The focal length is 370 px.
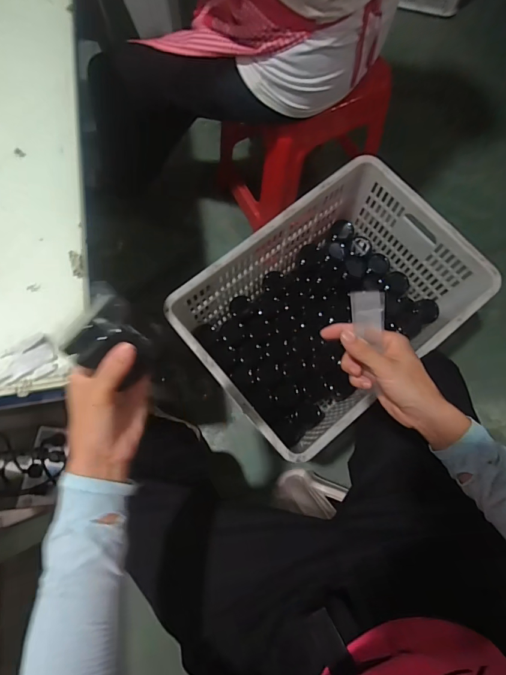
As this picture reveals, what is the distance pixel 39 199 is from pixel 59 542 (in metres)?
0.441

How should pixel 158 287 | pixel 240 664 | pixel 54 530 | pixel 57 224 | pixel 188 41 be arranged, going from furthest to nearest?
pixel 158 287, pixel 188 41, pixel 57 224, pixel 240 664, pixel 54 530

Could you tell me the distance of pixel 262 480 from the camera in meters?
0.972

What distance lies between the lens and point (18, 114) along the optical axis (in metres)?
0.550

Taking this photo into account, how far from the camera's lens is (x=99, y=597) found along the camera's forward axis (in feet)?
0.973

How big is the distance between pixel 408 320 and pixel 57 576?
0.901m

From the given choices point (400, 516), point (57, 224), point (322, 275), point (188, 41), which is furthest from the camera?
point (322, 275)

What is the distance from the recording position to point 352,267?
99.8 centimetres

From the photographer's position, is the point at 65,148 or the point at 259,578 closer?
the point at 259,578

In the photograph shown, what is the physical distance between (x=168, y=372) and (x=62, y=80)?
686 millimetres

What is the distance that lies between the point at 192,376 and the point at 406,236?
2.186ft

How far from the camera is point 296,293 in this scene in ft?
3.175

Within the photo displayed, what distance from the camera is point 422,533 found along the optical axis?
451 mm

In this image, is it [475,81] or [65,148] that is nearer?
[65,148]

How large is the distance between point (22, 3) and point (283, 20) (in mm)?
418

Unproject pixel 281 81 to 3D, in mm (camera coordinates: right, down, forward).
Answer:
(48, -431, 629)

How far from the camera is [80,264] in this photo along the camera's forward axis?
492 mm

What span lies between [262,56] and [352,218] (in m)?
0.492

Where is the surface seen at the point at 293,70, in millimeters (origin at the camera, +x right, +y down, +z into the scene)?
(68, -437, 611)

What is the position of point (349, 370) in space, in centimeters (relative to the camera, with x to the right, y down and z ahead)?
(10.3, 3.5, 39.2)

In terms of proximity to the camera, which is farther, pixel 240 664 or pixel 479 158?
pixel 479 158

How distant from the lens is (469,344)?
113.6 cm

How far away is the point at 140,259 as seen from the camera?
1.117m
